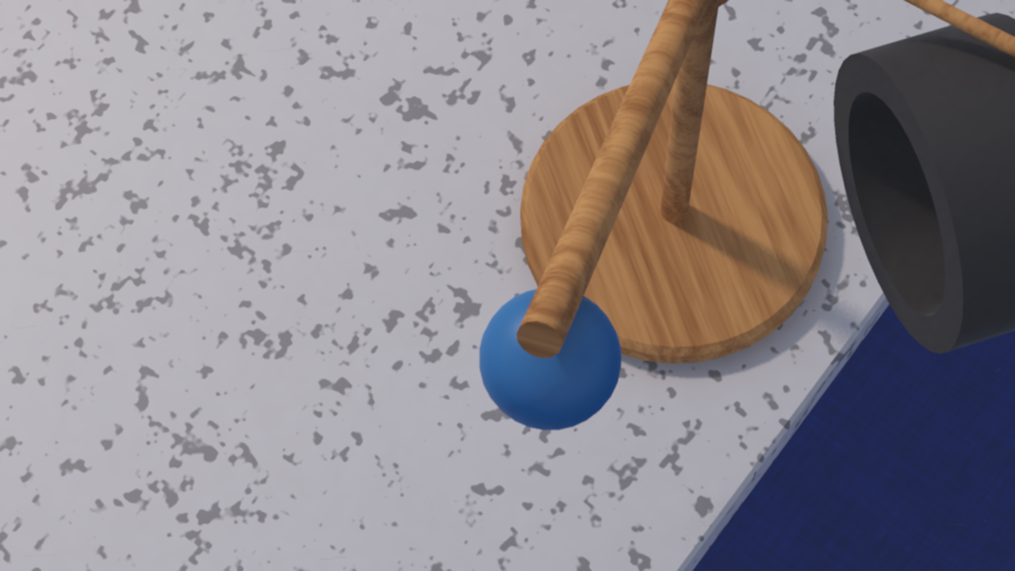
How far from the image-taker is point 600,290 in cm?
84.8

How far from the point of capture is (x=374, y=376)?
0.849m

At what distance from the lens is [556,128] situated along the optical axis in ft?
2.892

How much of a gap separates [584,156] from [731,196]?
6.6cm

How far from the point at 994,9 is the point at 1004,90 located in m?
0.314

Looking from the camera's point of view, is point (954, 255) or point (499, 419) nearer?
point (954, 255)

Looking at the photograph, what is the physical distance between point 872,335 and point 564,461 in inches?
28.88

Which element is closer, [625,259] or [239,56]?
[625,259]

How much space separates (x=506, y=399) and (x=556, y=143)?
33.7 cm

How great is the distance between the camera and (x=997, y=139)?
61.1cm

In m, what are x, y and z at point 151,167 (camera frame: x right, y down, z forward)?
(-0.157, -0.052, 0.891)

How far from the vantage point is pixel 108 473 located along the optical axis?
833mm

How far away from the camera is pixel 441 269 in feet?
2.849

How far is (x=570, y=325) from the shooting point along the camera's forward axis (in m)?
0.534

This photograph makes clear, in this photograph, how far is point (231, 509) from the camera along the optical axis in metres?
0.826

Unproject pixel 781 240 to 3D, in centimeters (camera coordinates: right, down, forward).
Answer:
(11.6, -1.9, 85.6)

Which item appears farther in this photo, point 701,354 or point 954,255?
point 701,354

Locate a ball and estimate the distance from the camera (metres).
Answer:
[555, 378], 0.545 metres
